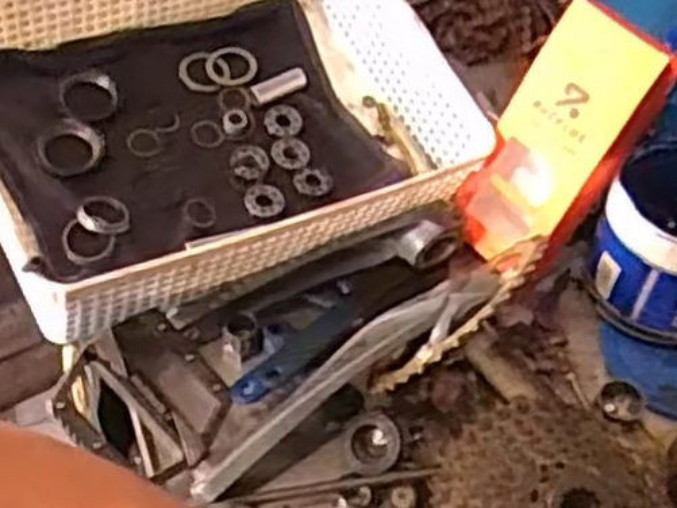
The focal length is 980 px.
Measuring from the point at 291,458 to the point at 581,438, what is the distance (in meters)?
0.181

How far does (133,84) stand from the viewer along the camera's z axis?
0.727 m

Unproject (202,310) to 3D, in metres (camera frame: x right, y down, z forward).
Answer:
(-0.090, 0.037, 0.637)

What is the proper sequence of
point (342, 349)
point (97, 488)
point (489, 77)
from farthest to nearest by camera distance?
point (489, 77), point (342, 349), point (97, 488)

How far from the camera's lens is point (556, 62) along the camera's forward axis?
25.11 inches

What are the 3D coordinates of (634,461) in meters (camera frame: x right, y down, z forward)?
(0.173, 0.122, 0.588)

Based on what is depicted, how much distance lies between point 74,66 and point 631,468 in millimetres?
472

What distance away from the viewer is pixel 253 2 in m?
0.790

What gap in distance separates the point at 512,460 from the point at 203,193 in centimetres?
28.1

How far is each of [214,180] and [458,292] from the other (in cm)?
20.8

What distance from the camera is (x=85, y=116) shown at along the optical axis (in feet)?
2.310

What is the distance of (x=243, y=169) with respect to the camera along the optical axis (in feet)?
2.325

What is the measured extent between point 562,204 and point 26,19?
1.306 feet

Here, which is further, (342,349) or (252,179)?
(252,179)

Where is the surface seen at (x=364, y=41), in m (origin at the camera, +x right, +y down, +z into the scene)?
(0.019, -0.163, 0.754)

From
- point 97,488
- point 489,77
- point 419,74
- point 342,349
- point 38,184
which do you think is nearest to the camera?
point 97,488

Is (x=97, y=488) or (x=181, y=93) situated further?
(x=181, y=93)

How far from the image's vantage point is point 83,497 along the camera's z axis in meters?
0.349

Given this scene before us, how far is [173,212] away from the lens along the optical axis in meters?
0.671

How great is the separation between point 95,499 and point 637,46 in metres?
0.426

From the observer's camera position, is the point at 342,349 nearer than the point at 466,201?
Yes

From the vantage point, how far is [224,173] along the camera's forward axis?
27.78 inches

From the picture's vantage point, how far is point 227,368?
655mm
